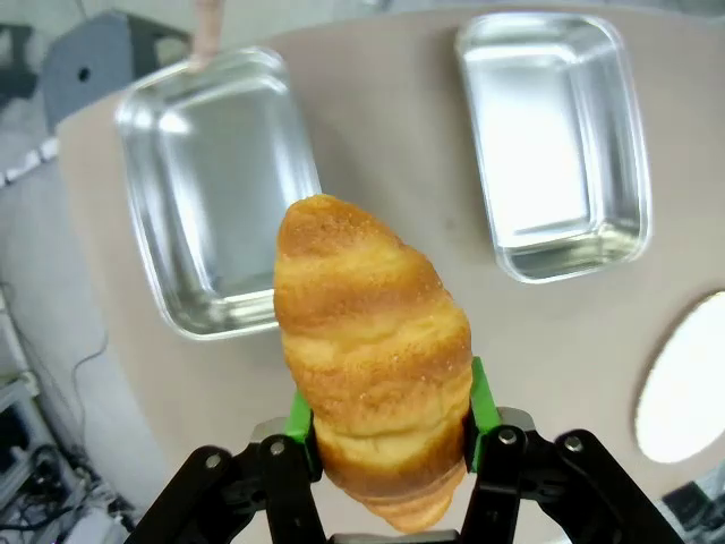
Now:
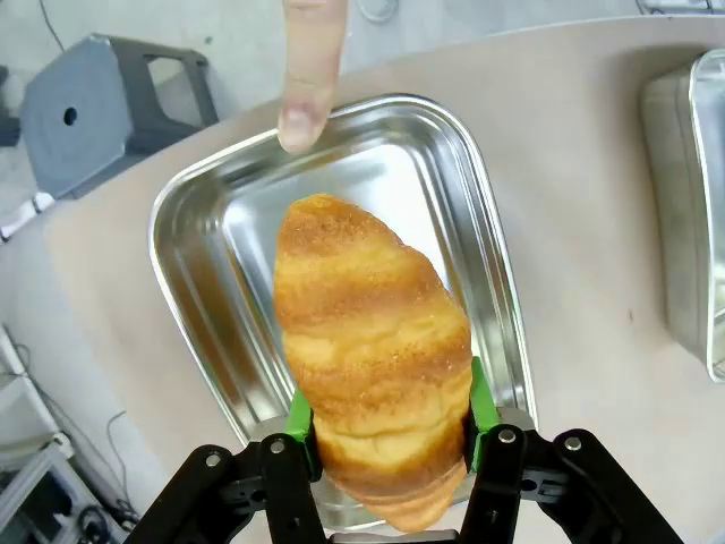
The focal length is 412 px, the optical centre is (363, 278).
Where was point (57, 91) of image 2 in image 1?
[75, 53]
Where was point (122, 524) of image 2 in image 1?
[76, 469]
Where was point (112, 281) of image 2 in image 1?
[95, 163]
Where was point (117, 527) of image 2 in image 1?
[69, 470]
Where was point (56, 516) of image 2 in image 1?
[12, 449]
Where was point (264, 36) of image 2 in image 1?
[262, 29]
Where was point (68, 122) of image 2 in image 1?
[82, 81]
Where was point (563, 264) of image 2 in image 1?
[381, 175]
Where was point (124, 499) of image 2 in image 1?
[80, 444]
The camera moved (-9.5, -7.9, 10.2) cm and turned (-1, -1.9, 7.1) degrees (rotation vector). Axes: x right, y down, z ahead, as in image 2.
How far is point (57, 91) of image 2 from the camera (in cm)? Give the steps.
Same point in image 1: (75, 53)
Lens distortion: too large to triangulate
Estimated depth: about 56.5 cm
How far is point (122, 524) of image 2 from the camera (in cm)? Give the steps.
Same point in image 1: (76, 469)
Lens distortion: too large to triangulate
Estimated depth: about 138.4 cm
